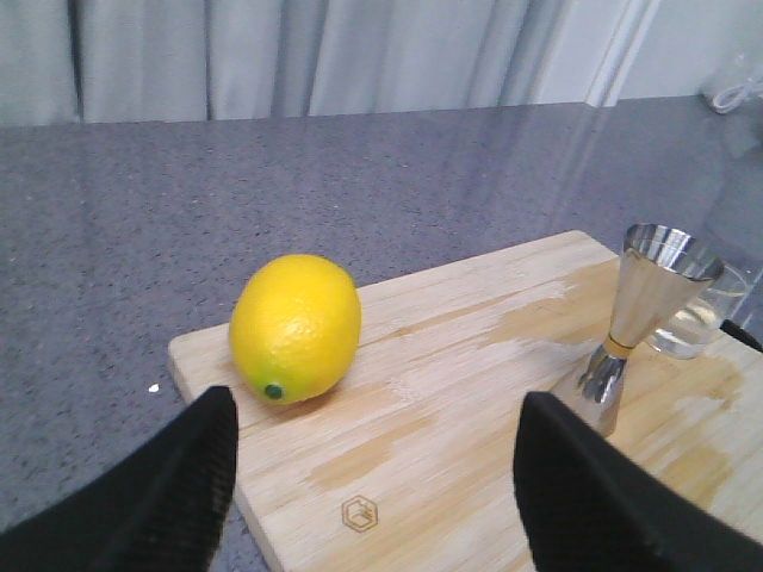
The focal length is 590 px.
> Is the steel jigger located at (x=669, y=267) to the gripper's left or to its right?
right
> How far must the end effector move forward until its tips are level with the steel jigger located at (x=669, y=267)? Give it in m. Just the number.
0.179
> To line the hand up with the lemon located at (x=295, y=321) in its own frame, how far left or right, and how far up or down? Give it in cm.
left by 3.9; down by 5.1
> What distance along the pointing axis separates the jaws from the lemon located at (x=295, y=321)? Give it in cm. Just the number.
15.2
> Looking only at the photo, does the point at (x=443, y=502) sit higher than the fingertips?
no
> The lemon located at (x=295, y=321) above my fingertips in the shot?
yes
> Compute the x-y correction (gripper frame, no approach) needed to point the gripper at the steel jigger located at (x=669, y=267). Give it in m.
right by 0.147; down by 0.035
